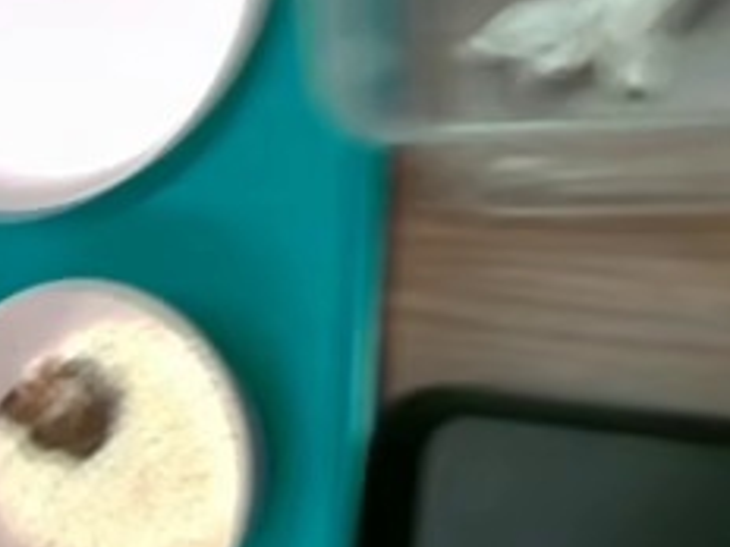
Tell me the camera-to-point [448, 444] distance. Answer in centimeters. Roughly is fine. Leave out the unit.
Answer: 33
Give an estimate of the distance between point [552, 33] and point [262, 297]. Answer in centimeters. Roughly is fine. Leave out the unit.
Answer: 13
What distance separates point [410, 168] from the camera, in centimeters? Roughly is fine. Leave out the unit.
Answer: 35
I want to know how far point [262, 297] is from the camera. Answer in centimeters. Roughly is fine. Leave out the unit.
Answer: 36
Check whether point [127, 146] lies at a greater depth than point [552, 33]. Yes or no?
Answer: Yes.
